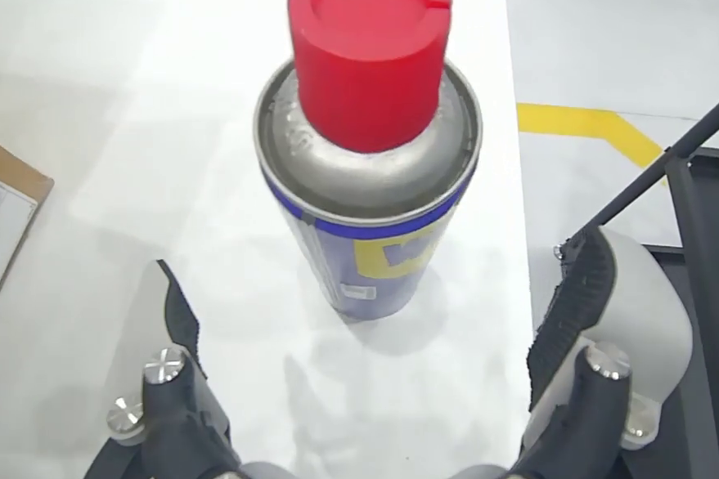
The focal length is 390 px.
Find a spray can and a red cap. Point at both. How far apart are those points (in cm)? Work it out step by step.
Spray can: pixel (366, 131), depth ≈ 7.8 cm
Red cap: pixel (370, 14), depth ≈ 6.7 cm
Offset in the image plane ≈ 1.8 cm
Depth offset = 7.8 − 6.7 = 1.1 cm
Distance = √(offset in the image plane² + depth offset²) = √(1.8² + 1.1²) = 2.1 cm
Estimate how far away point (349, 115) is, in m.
0.075
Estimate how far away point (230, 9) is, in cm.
32.7
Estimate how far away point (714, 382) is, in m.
0.393
